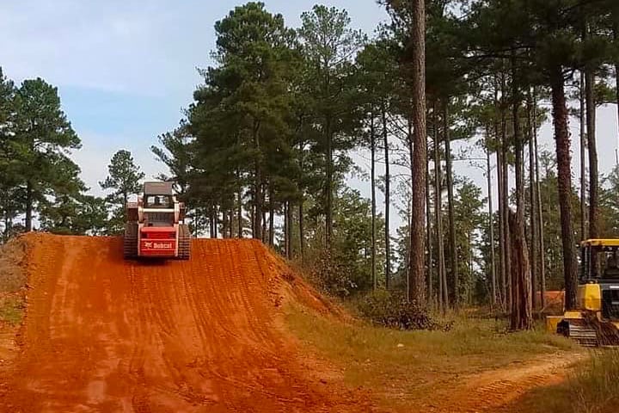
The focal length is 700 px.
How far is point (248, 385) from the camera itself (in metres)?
12.2

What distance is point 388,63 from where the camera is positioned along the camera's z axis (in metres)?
32.5

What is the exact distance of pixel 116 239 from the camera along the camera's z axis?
77.8ft

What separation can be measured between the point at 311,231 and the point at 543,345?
4626cm

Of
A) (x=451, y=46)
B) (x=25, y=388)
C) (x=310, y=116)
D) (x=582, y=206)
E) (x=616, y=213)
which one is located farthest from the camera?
(x=616, y=213)

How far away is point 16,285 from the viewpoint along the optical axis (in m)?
18.3

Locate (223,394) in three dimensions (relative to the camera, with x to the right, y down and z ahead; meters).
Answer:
(-1.40, 3.08, 11.45)

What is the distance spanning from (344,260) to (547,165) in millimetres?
34130

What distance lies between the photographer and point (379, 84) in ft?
113

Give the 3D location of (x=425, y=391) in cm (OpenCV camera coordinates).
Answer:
(186, 295, 1116)

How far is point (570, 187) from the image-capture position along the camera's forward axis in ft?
72.8

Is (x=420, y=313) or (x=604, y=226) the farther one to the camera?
(x=604, y=226)

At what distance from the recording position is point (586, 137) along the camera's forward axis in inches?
1128

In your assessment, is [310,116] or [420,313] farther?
[310,116]

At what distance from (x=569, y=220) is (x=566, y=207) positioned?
410 mm

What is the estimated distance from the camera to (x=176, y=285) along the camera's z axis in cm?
1992

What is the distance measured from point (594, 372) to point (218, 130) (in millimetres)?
29155

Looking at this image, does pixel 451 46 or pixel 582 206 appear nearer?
pixel 451 46

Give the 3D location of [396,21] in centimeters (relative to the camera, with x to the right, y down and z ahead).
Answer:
(372, -789, 2978)

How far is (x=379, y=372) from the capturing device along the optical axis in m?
13.0

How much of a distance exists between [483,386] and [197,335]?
7465mm

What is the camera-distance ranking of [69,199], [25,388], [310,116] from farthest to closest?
[69,199]
[310,116]
[25,388]

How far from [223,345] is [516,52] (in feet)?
48.0
